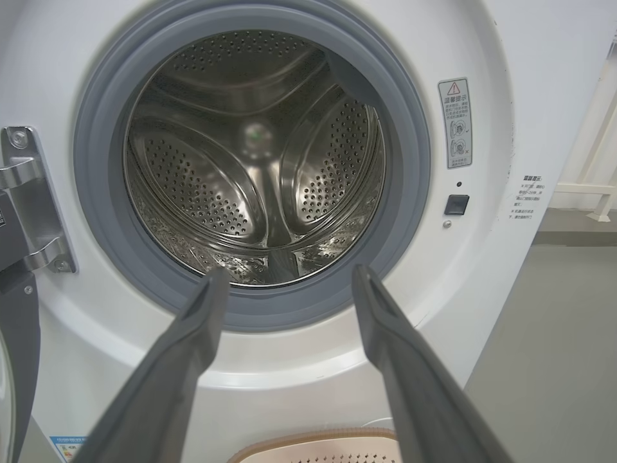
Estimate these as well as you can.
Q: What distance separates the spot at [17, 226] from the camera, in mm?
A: 239 millimeters.
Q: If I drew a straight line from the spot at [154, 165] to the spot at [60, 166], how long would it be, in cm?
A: 38.2 centimeters.
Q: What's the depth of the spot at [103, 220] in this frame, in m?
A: 0.290 meters.
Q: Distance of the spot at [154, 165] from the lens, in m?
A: 0.629 meters.
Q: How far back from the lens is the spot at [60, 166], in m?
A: 0.266 meters.
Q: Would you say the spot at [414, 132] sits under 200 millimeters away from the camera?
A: No.
